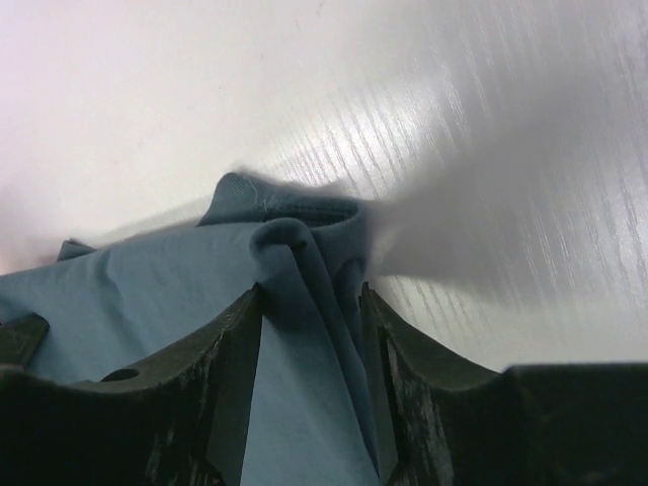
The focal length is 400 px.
Please tell me whether point (610, 257) or point (55, 248) is farther from the camera.
point (55, 248)

Give the depth of point (102, 165) relative to the camera. [cm] Leave out the unit.
21

Estimate how far from the lens point (490, 184) is. [cm] Leave out the unit.
13

